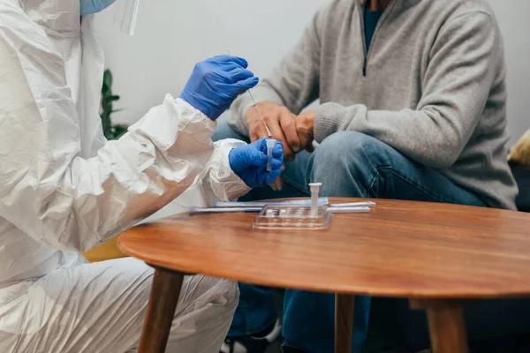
(1) I'd like to know the distance between the point at column 468, row 52 and the nasal swab at column 257, row 108.
Solution: 0.33 m
(2) Estimate the camera's range to the nasal swab at column 257, row 108.
Solution: 1.26 m
(3) How far is the point at column 468, row 52 from where the picture was taken?
Solution: 1.24 m
(4) What's the distance to the point at column 127, row 150 from the camera position?
Solution: 0.89 m
(5) The point at column 10, row 251 or the point at column 354, row 4, farther from camera?
Solution: the point at column 354, row 4
